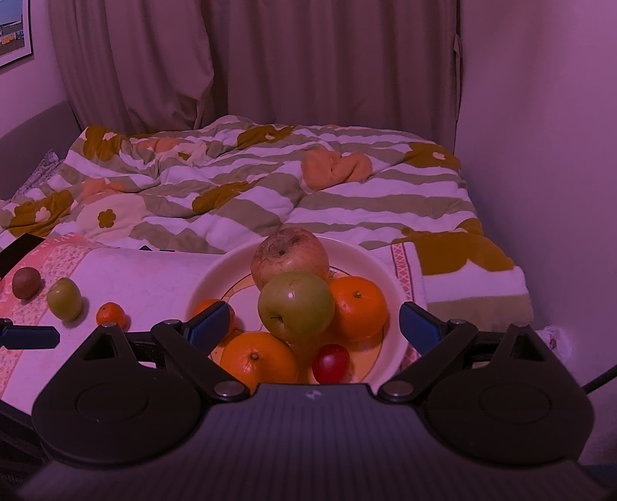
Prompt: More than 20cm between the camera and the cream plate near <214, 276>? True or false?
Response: true

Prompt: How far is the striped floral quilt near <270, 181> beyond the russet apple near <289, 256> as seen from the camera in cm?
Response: ~50.1cm

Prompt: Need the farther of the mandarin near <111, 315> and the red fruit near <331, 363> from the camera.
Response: the mandarin

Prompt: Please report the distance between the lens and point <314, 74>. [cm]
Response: ~116.7cm

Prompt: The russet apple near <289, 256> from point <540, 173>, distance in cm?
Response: ~69.5cm

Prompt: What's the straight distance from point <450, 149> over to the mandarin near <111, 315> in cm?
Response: ~132.3cm

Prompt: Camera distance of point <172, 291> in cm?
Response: ~29.6cm

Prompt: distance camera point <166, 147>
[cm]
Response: ~101.6cm

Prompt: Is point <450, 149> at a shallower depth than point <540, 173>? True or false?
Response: false

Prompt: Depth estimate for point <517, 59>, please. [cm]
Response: ~54.2cm

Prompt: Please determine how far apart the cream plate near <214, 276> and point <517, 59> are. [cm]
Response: ~91.6cm

